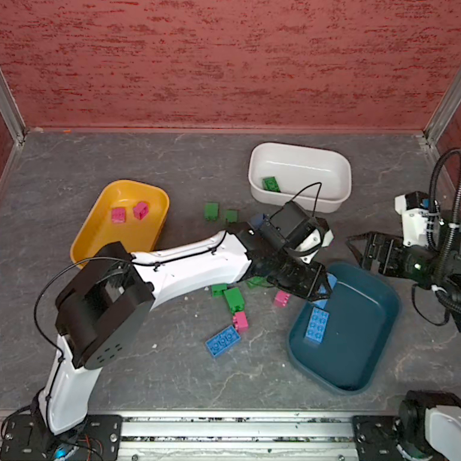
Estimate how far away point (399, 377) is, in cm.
82.8
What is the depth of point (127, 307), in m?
0.481
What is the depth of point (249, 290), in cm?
93.9
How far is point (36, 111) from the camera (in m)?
1.240
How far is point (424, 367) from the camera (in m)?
0.841
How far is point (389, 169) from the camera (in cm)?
116.8
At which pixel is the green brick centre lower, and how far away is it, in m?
(235, 303), 0.888 m
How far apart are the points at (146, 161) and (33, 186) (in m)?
0.298
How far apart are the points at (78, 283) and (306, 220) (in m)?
0.361
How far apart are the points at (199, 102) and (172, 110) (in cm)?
8.5
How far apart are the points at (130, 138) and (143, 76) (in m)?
0.192
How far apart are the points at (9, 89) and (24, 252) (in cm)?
46.6
